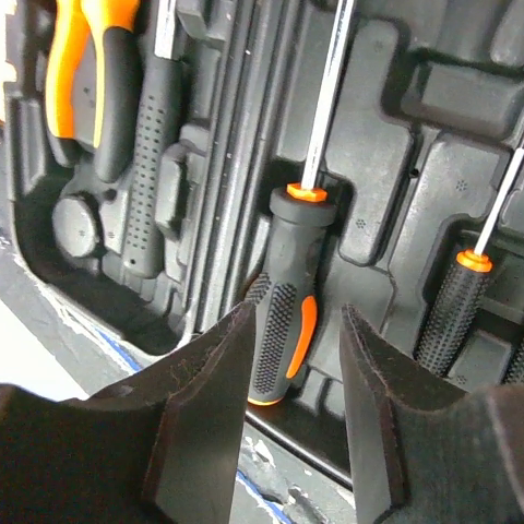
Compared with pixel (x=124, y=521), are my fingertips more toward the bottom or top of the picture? top
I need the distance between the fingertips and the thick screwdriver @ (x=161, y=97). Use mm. 114 mm
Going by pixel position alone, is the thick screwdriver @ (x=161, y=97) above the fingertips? yes
